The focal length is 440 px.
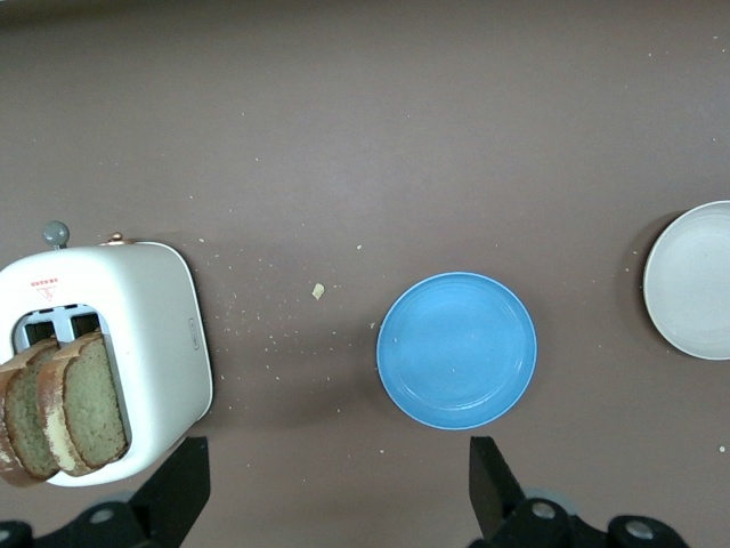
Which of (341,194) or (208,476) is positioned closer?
(208,476)

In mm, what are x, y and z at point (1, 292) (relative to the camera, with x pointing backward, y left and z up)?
(-389, 326, -12)

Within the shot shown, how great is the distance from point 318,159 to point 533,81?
280 millimetres

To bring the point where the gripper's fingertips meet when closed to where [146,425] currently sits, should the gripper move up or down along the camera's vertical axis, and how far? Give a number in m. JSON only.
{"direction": "down", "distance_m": 0.074}

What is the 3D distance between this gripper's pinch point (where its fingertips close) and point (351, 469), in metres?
0.46

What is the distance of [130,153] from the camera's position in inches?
21.20

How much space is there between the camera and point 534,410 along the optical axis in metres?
0.58

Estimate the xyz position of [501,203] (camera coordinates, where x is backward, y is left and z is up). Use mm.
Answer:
(-552, -166, 94)

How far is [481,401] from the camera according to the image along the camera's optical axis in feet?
1.86

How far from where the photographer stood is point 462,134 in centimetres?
54.3

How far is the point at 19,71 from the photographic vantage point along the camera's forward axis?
527 mm

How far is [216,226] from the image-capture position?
0.55 meters

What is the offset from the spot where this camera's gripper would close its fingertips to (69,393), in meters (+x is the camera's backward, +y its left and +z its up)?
(-0.176, 0.223, -0.027)

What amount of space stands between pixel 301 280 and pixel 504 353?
0.27 m

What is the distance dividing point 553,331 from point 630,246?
0.474 feet

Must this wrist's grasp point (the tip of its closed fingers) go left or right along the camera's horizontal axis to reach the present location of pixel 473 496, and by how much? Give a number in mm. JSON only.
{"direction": "right", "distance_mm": 44}

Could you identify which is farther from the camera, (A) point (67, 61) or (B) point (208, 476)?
(A) point (67, 61)

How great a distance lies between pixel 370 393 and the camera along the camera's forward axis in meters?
0.57

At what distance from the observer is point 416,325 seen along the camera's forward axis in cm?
55.8

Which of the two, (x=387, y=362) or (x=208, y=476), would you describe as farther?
(x=387, y=362)

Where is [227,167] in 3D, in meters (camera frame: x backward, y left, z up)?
(-0.542, 0.174, 0.137)

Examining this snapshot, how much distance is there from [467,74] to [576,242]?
249mm

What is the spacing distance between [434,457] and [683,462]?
335 millimetres

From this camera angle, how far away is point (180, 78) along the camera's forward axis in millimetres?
531

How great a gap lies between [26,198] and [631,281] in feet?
2.51
